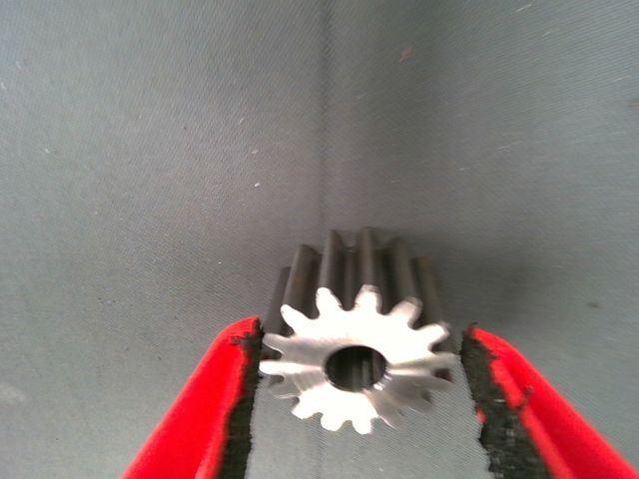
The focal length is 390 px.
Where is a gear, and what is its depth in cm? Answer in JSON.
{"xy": [337, 329], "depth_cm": 8.5}
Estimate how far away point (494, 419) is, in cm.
7.4
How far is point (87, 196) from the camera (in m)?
0.11
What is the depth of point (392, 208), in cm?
10.4
